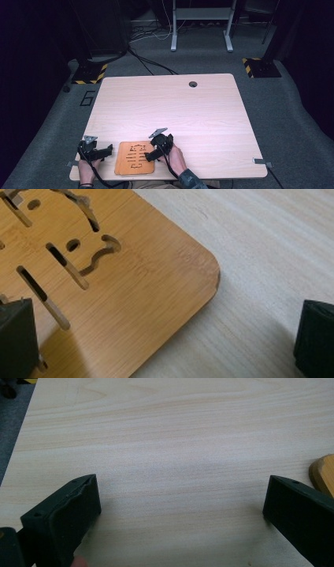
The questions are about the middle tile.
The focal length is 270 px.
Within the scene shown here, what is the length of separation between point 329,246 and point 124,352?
9.5 centimetres

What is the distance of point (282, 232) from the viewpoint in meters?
0.121

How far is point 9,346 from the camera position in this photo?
0.213 ft

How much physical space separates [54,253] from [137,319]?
0.139 ft

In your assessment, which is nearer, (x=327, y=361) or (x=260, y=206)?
(x=327, y=361)

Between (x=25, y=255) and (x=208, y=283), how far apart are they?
69 mm

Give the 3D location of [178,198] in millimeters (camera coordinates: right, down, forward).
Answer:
(5, -41, 131)

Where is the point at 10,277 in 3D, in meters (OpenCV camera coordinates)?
(-0.058, -0.002, 0.094)

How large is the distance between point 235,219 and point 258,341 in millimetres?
55

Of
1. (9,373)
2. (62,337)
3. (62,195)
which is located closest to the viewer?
(9,373)

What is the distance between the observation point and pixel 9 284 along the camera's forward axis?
0.306ft

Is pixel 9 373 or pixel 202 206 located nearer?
pixel 9 373

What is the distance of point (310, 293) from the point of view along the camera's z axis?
0.110 m

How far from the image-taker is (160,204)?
130 mm

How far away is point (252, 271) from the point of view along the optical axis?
0.376 feet

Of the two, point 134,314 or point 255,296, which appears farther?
point 255,296

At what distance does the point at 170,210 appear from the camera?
0.128m

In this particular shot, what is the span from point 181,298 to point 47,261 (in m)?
0.051

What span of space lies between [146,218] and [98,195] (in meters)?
0.023

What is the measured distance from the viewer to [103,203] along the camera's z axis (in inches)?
4.16

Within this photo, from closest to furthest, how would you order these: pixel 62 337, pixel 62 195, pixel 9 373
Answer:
pixel 9 373 → pixel 62 337 → pixel 62 195

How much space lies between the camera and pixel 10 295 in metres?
0.092

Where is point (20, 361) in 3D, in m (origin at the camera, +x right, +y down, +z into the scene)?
(-0.040, 0.022, 0.070)
